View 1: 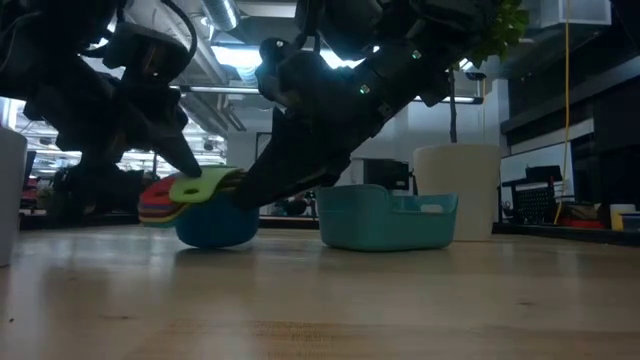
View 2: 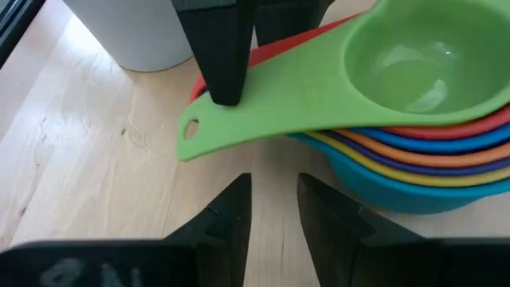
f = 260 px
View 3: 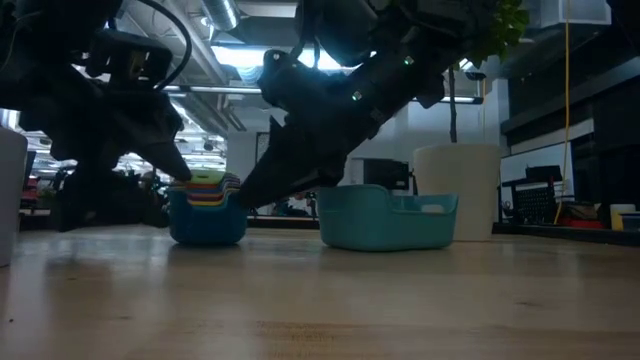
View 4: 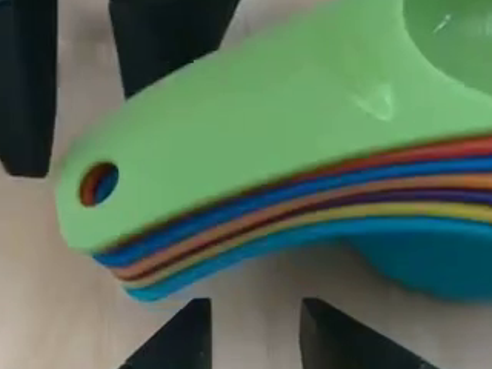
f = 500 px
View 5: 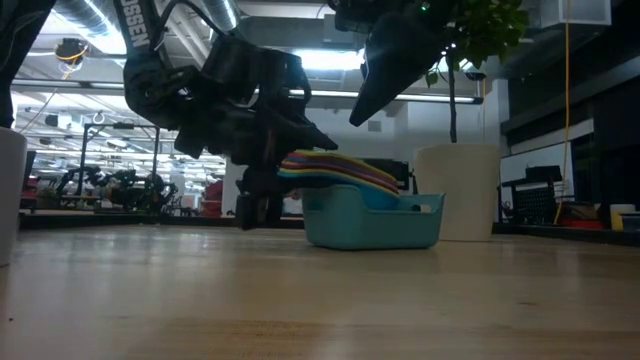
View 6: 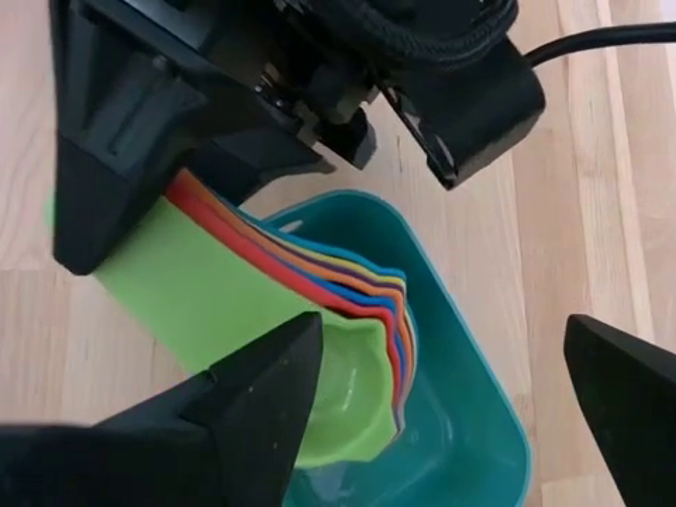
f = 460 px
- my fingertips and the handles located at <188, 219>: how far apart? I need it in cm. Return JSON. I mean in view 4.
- {"value_cm": 3.1}
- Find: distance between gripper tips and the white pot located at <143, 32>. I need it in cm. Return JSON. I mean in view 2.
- {"value_cm": 13.5}
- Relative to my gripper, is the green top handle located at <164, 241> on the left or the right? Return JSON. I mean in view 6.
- {"value": "left"}
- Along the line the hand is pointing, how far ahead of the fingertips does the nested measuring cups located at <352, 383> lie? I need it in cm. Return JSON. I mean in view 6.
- {"value_cm": 3.3}
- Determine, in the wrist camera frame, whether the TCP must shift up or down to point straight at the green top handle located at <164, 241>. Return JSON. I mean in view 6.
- {"value": "up"}
